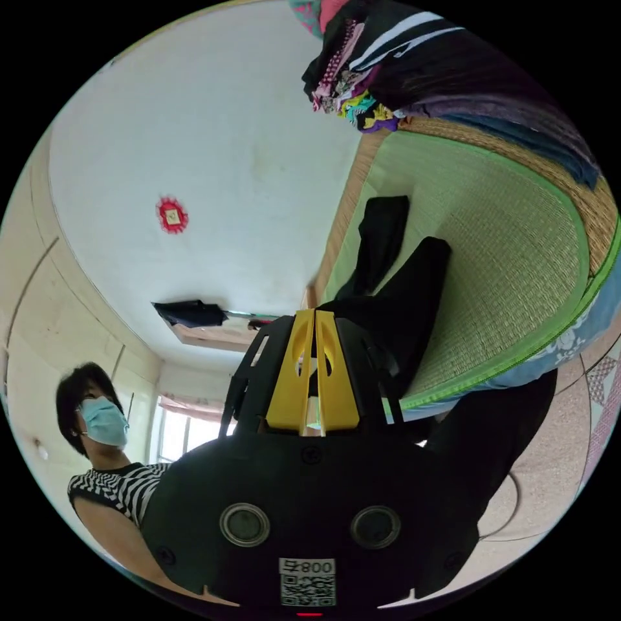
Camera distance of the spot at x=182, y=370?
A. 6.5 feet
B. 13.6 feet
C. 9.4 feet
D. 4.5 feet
B. 13.6 feet
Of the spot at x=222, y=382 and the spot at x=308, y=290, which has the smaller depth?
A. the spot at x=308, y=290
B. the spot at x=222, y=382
A. the spot at x=308, y=290
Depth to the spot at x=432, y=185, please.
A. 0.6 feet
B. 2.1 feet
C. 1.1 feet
C. 1.1 feet
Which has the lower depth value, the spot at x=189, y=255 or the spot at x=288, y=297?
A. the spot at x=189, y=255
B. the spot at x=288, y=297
A. the spot at x=189, y=255
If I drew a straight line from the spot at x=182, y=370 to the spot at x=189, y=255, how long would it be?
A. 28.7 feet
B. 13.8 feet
B. 13.8 feet
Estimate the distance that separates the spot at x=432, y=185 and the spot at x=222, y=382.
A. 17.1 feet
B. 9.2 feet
A. 17.1 feet
